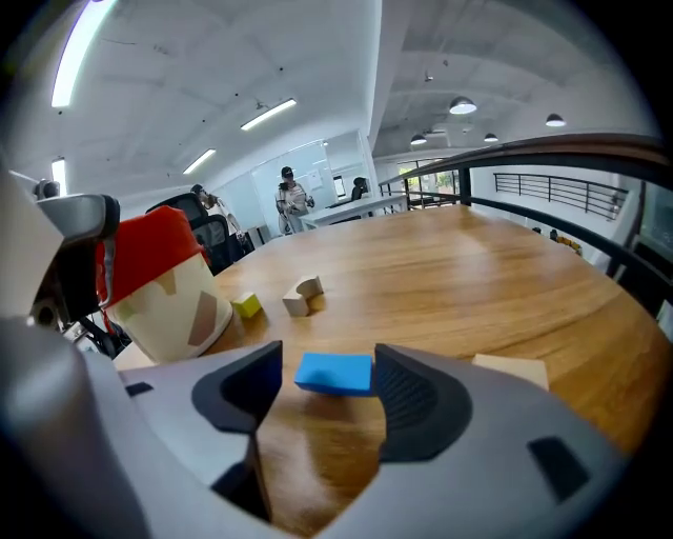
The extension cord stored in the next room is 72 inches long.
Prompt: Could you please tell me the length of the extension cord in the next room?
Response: 72 inches

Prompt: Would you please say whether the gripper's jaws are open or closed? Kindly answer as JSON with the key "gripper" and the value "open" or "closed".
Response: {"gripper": "open"}

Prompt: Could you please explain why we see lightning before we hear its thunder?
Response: Light travels much faster than sound, so the flash reaches us first.

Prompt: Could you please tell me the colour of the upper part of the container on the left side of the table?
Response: Red

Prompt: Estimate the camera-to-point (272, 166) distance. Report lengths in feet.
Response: 11.9

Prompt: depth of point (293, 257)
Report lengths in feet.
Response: 1.5

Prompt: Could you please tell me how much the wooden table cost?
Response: Sorry, I can't tell from the photo.

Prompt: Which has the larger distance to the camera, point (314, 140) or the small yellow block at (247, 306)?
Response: point (314, 140)

